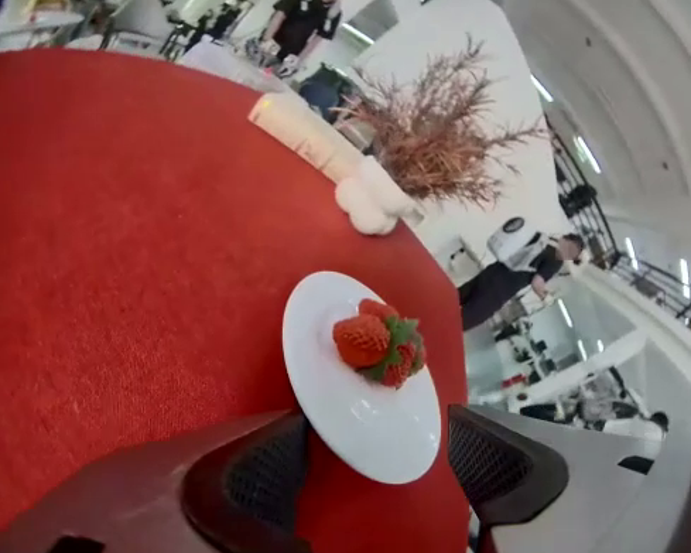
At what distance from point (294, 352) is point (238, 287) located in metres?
0.053

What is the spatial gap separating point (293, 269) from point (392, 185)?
6.70 inches

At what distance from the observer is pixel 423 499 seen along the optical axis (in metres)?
0.092

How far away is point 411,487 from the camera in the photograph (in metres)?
0.096

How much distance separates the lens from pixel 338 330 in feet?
0.439

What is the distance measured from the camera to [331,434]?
0.314 ft

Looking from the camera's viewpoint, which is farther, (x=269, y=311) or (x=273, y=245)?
(x=273, y=245)

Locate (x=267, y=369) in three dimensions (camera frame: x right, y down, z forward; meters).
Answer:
(-0.042, 0.048, 0.105)

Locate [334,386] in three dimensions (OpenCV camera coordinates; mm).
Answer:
(-8, 64, 115)

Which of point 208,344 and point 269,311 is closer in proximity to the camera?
point 208,344

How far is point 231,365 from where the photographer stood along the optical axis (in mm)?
94

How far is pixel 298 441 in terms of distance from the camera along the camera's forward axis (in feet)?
0.240

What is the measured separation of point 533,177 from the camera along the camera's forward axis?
6.686 ft

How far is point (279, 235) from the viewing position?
0.579 ft

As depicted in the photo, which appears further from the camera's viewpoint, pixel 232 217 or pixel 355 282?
pixel 355 282

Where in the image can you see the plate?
(346, 398)

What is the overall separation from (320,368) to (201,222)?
0.398ft

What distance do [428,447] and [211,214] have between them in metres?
0.224
